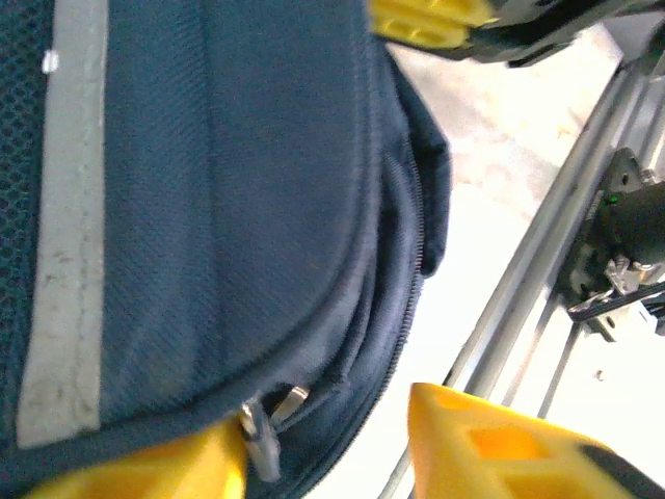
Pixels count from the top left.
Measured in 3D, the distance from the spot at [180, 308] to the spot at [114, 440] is two centimetres.
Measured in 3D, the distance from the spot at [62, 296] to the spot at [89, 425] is two centimetres.
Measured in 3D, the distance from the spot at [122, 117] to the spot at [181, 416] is five centimetres.
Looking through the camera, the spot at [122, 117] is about seven centimetres away.
